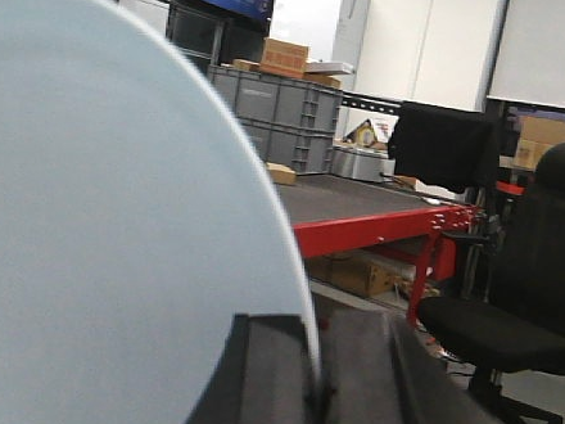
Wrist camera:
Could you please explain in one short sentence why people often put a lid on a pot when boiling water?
A lid traps heat, so the water boils sooner.
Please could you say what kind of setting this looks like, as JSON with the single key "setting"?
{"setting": "indoor workshop or lab"}
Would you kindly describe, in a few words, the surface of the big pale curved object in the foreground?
Smooth and plain
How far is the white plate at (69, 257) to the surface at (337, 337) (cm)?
7.4 centimetres
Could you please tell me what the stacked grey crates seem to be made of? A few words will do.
Hard plastic
